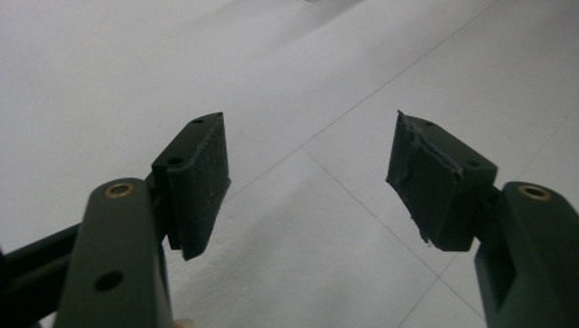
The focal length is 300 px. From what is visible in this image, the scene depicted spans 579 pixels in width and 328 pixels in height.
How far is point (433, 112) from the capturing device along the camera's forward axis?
0.587ft

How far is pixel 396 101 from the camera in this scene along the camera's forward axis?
18.4 cm

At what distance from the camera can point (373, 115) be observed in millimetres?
178

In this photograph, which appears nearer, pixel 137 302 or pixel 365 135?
pixel 137 302

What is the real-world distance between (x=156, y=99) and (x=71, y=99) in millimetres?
50

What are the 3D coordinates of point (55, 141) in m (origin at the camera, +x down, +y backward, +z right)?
(-0.012, -0.159, -0.127)

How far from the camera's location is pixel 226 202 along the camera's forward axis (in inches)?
5.76

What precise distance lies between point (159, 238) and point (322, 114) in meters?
0.129

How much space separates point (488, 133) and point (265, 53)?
14.8cm

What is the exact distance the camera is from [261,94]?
0.604 ft

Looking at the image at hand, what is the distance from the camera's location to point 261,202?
147mm

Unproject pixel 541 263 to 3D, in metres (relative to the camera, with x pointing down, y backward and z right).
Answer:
(0.019, -0.055, 0.047)

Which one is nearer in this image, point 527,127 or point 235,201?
point 235,201

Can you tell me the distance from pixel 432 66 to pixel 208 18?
0.165 meters

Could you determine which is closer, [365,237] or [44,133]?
[365,237]

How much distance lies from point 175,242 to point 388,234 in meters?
0.099

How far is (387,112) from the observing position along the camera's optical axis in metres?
0.180

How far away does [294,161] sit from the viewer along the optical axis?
160 mm

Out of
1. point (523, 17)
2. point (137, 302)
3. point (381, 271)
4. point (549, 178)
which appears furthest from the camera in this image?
point (523, 17)

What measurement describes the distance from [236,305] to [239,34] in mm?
177

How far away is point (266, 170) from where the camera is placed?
0.514 feet

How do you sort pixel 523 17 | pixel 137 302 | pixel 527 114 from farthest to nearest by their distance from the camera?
pixel 523 17 → pixel 527 114 → pixel 137 302

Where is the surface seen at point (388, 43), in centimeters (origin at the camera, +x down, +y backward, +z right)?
(-8.6, -21.0, 7.2)
